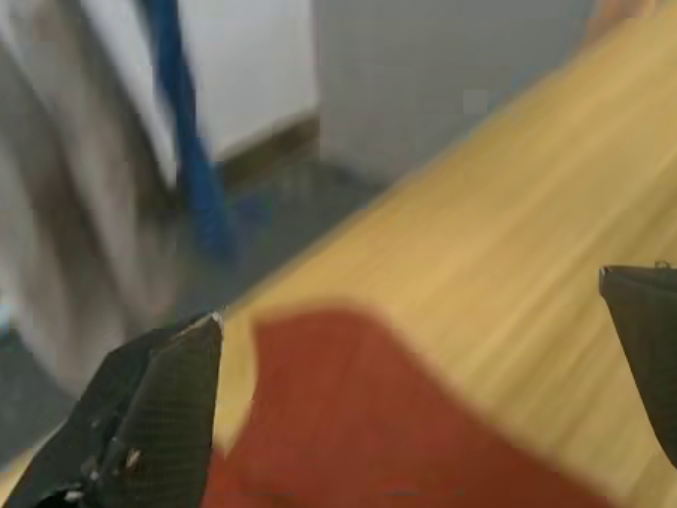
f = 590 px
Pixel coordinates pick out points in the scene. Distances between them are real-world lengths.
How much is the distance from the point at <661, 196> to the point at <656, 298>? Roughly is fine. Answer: 27cm
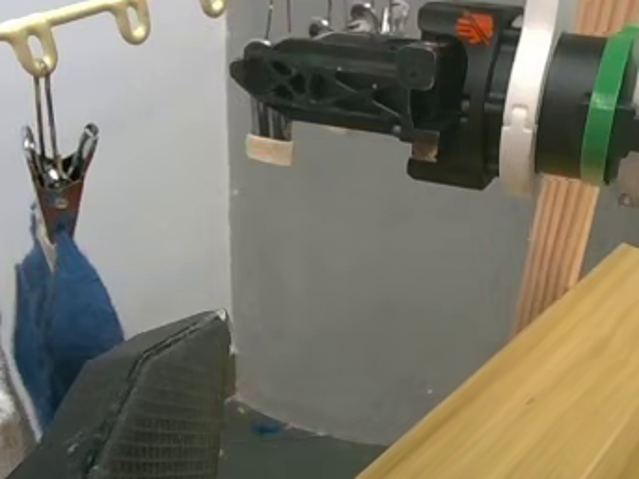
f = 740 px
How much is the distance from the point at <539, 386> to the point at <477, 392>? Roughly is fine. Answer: 4cm
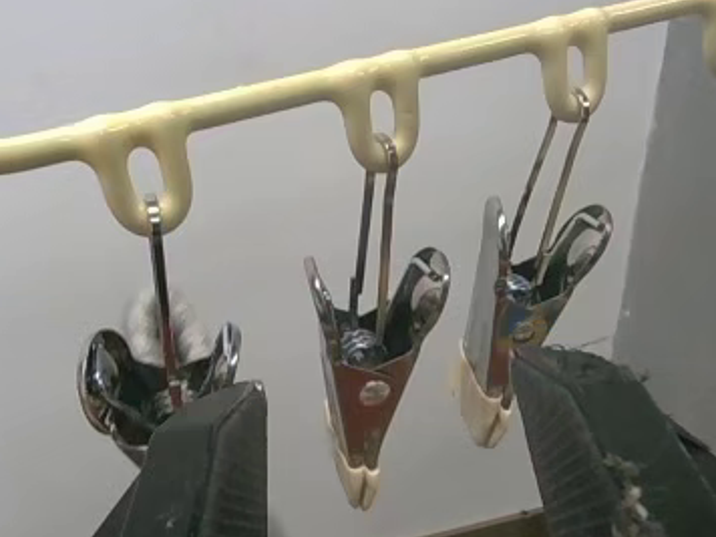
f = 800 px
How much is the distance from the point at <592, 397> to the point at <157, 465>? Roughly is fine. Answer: 4cm
